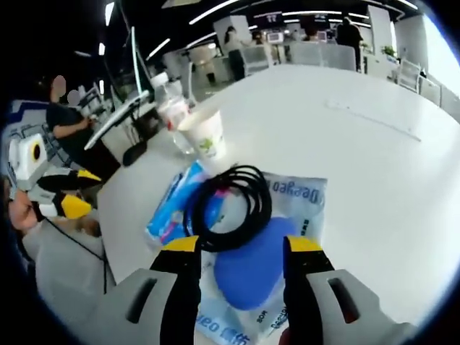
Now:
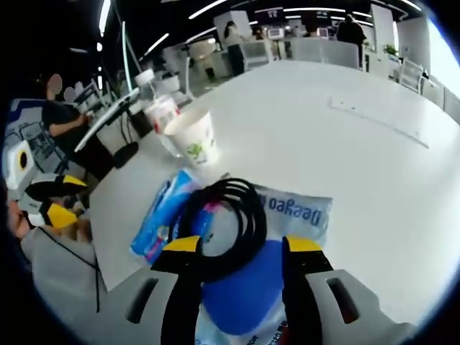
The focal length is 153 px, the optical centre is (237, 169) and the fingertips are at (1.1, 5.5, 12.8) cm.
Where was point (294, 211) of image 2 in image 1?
[295, 191]
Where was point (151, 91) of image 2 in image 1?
[164, 93]
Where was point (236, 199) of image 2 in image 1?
[244, 185]
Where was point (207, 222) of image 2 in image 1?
[217, 206]
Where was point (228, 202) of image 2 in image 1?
[237, 188]
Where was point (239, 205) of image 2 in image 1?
[247, 189]
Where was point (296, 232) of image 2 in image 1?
[296, 210]
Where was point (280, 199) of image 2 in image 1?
[282, 182]
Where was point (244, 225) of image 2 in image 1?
[252, 206]
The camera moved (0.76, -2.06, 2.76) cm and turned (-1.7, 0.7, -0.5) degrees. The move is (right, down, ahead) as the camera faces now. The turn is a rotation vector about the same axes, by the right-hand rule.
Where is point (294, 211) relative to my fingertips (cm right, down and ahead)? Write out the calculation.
Same point in image 1: (295, 191)
Lens distortion: too large to triangulate
Depth ~ 14.0 cm
Right of the camera ~ 5.6 cm
Down from the camera ~ 4.2 cm
From the fingertips = (right, down, depth) - fingertips = (5.6, 4.2, 14.0) - (1.1, 5.5, 12.8) = (4.5, -1.3, 1.2) cm
Would closing now pinch that exact spot? maybe
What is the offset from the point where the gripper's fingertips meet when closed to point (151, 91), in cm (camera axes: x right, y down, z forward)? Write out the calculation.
Same point in image 1: (164, 93)
Lens distortion: too large to triangulate
Depth ~ 19.8 cm
Right of the camera ~ -14.1 cm
Down from the camera ~ -12.7 cm
From the fingertips = (right, down, depth) - fingertips = (-14.1, -12.7, 19.8) - (1.1, 5.5, 12.8) = (-15.2, -18.2, 7.0) cm
Would closing now pinch that exact spot? no
